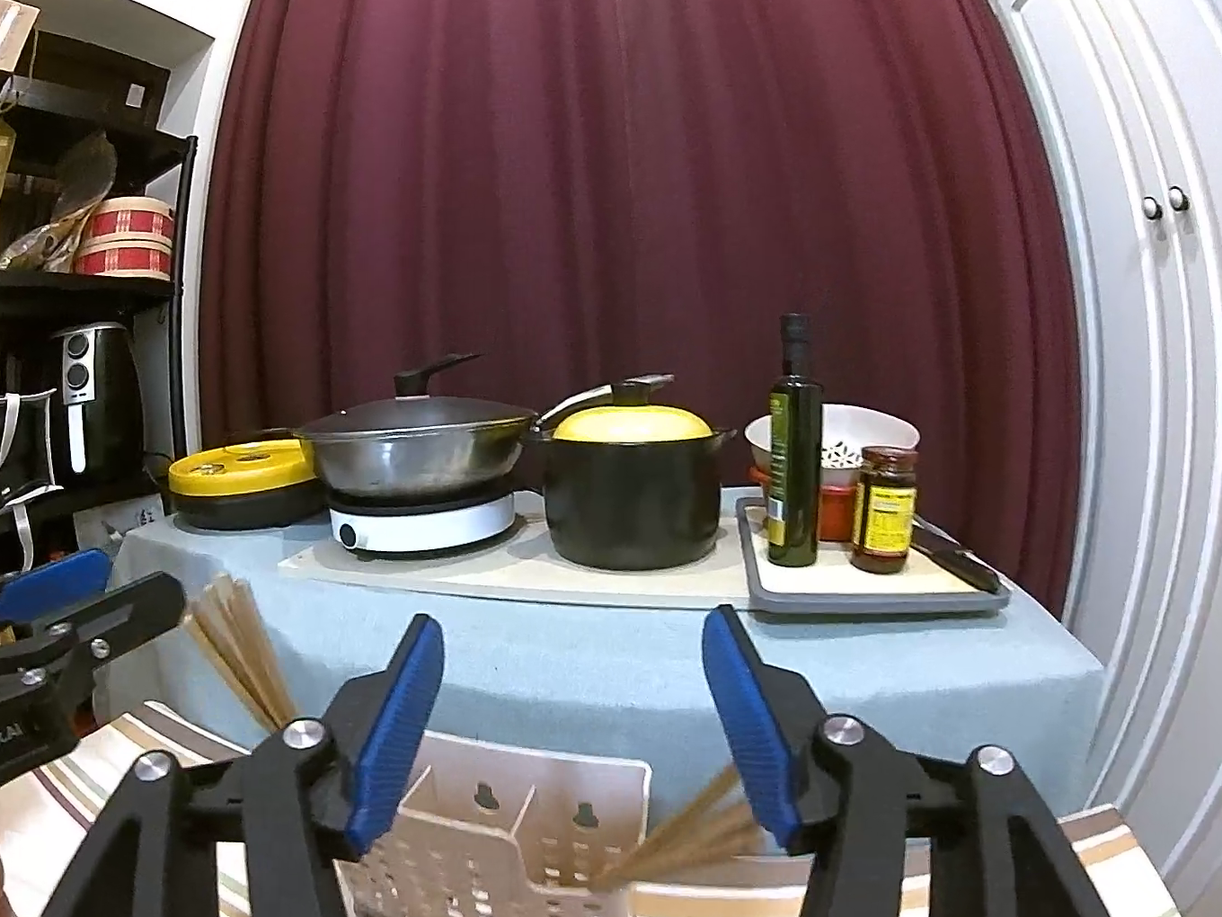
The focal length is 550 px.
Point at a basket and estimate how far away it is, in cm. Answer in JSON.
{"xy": [492, 852], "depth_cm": 21.0}
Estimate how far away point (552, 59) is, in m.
0.860
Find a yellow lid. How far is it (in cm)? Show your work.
Location: (633, 422)
Endpoints: (560, 423), (707, 423)
Size in pixels = 707 − 560 = 147 px
Physical size ≈ 17.0 cm
Depth = focal length × physical size ÷ size in pixels = 550 × 17.0 ÷ 147 = 63.6 cm
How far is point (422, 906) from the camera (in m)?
0.240
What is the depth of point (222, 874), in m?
0.276
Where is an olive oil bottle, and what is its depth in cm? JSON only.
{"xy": [797, 402], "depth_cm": 52.8}
